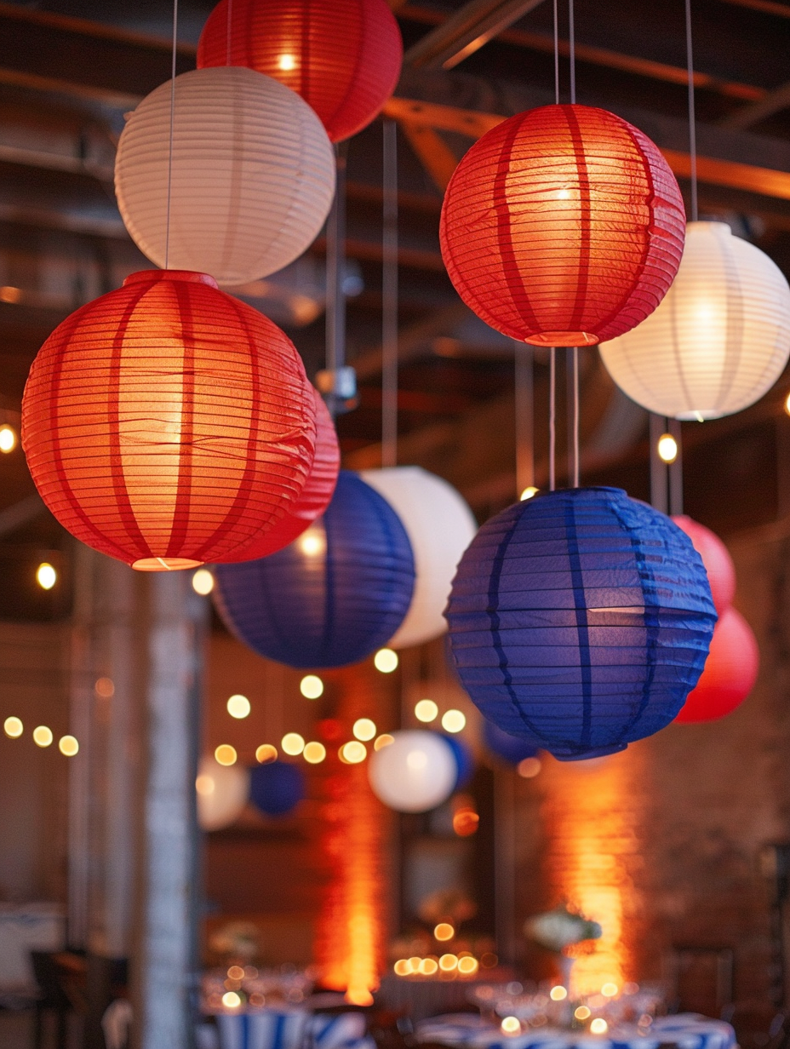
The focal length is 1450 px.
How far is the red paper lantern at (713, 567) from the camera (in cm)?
406.2
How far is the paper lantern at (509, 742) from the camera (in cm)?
851.6
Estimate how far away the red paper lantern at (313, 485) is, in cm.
309.4
